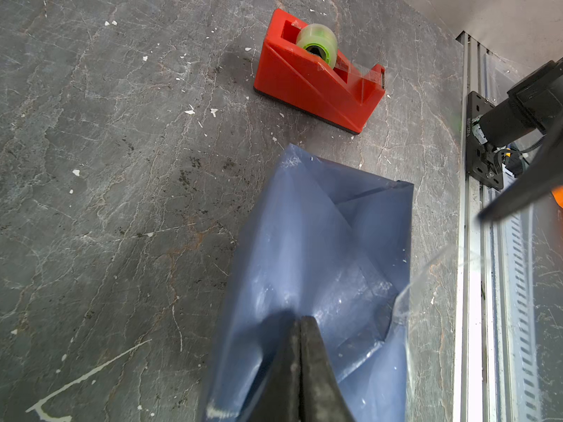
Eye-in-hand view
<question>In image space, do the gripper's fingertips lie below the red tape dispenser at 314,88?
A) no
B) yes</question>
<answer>B) yes</answer>
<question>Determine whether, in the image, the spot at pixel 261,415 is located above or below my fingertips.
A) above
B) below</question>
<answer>B) below</answer>
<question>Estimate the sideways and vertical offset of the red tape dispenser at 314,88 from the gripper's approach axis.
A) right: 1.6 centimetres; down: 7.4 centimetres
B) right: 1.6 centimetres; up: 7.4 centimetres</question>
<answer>B) right: 1.6 centimetres; up: 7.4 centimetres</answer>
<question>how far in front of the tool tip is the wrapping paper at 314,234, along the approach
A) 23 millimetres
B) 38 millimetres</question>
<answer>A) 23 millimetres</answer>
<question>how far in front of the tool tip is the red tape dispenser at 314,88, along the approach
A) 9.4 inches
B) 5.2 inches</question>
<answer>A) 9.4 inches</answer>
